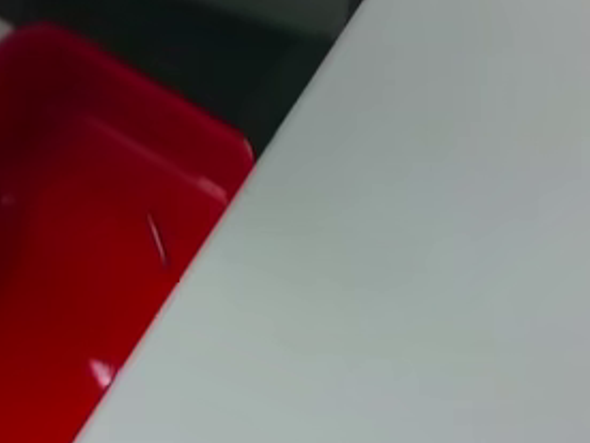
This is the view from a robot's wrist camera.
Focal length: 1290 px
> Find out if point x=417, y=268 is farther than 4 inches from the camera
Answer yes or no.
yes
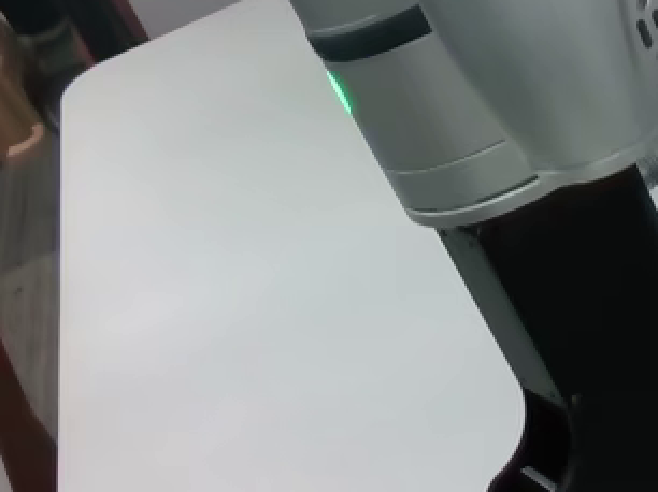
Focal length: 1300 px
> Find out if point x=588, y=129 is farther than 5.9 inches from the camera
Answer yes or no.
yes
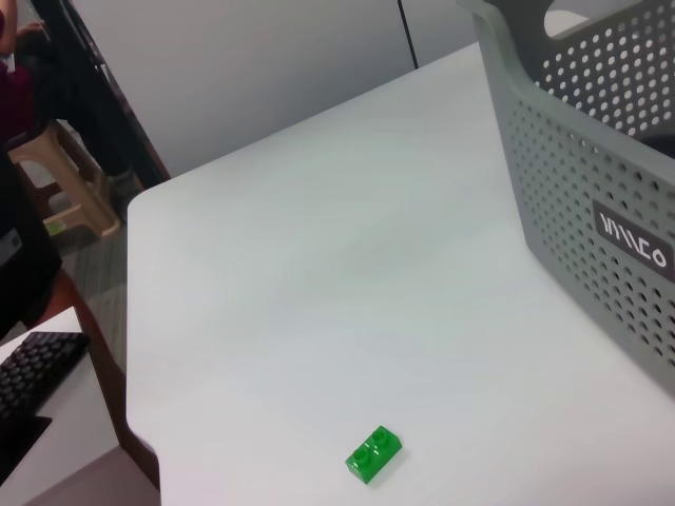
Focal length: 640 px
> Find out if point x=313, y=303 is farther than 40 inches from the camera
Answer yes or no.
no
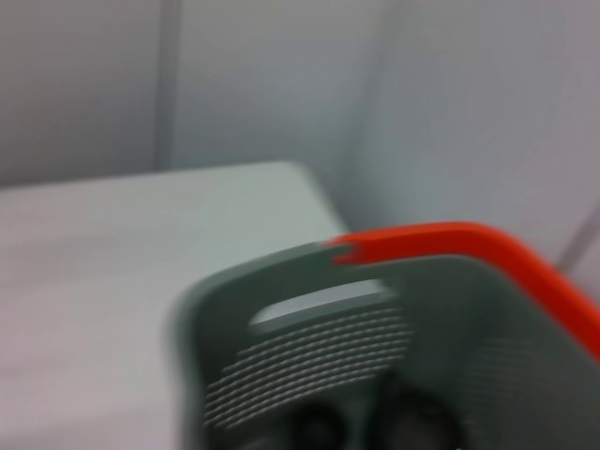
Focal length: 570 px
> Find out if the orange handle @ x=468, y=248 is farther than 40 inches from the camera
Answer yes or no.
no
